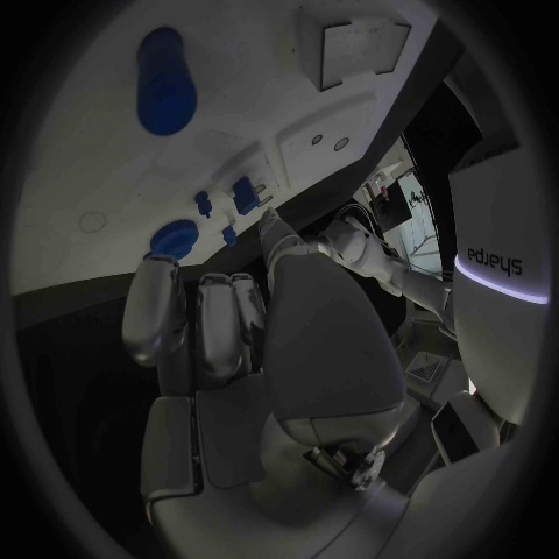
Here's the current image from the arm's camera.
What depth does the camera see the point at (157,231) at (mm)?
140 millimetres
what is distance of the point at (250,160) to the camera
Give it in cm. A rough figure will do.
13 centimetres
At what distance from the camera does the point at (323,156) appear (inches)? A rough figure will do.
7 inches
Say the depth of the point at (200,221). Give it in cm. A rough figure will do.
18 centimetres
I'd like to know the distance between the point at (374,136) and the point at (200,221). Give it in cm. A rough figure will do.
30 centimetres
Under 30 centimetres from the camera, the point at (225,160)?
yes
